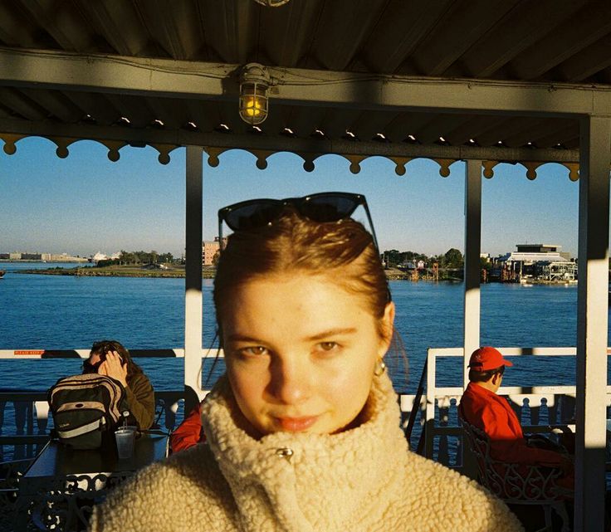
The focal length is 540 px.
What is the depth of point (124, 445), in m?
2.680
